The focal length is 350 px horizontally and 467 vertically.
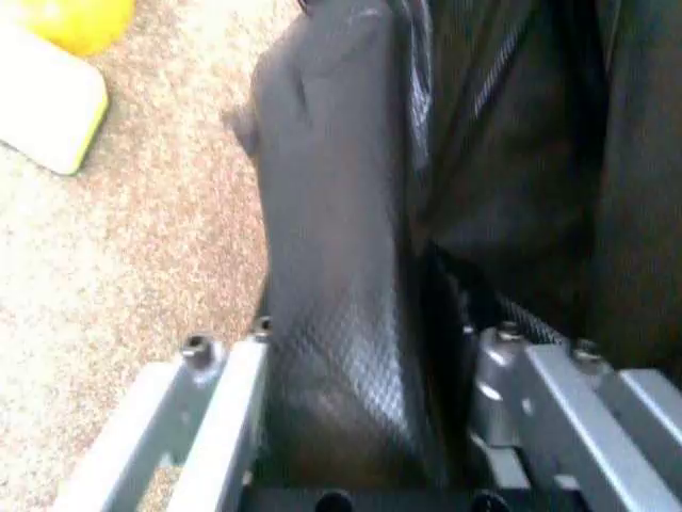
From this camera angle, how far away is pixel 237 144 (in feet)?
1.14

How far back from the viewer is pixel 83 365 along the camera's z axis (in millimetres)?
275

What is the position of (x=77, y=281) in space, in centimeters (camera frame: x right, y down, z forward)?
(-21.4, 1.3, 28.0)

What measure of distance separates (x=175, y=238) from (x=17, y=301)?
0.381ft

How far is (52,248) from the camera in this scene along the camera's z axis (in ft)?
0.90

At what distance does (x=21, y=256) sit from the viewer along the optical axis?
0.27 m

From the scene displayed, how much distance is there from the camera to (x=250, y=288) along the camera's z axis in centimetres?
33.1

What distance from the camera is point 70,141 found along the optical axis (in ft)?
0.94

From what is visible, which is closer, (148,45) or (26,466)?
(26,466)

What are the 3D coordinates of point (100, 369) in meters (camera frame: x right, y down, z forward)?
(-0.194, 0.067, 0.280)

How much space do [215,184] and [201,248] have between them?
0.161 ft

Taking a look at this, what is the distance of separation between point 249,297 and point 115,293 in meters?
0.11

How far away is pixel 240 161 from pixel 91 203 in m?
0.13

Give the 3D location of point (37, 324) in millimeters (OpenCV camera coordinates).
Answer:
(-232, 38, 265)

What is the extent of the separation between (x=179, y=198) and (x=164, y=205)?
0.01m

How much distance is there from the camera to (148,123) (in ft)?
1.05

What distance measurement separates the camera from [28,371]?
259 mm

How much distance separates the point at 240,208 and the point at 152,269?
0.09 meters

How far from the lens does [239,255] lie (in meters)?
0.33
